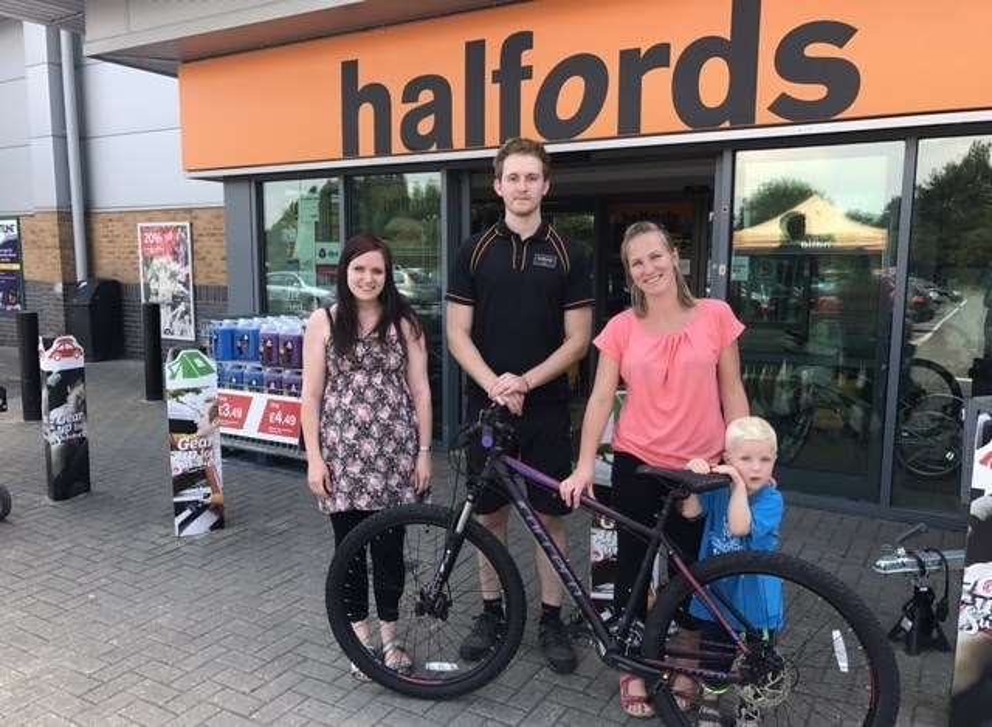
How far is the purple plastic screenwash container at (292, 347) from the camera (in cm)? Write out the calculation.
Edge pixels: (294, 321), (292, 369)
Physical span ≈ 36.3 cm
Span in the image = sqrt((294 - 292)^2 + (369 - 321)^2) = 48 px
Focal length ≈ 800 px
Depth = focal length * physical span / span in the image = 800 * 36.3 / 48 = 605.0 cm
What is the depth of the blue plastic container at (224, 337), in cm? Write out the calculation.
Edge pixels: (222, 320), (223, 361)
Physical span ≈ 33.1 cm
Span in the image = sqrt((223 - 222)^2 + (361 - 320)^2) = 41 px
Depth = focal length * physical span / span in the image = 800 * 33.1 / 41 = 645.9 cm
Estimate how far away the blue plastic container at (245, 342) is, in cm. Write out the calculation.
Edge pixels: (247, 318), (246, 361)
Physical span ≈ 33.8 cm
Span in the image = sqrt((247 - 246)^2 + (361 - 318)^2) = 43 px
Depth = focal length * physical span / span in the image = 800 * 33.8 / 43 = 628.8 cm
